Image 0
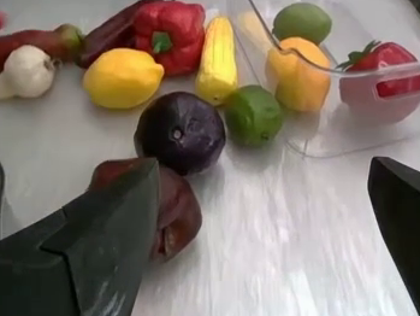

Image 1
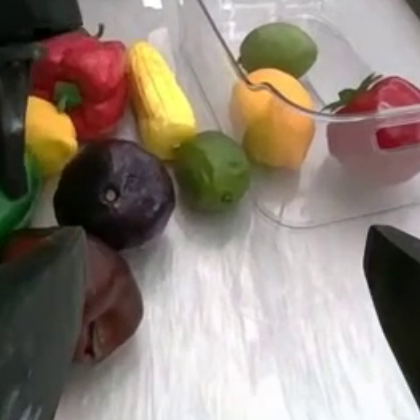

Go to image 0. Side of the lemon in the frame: left.
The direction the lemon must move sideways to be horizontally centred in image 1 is left.
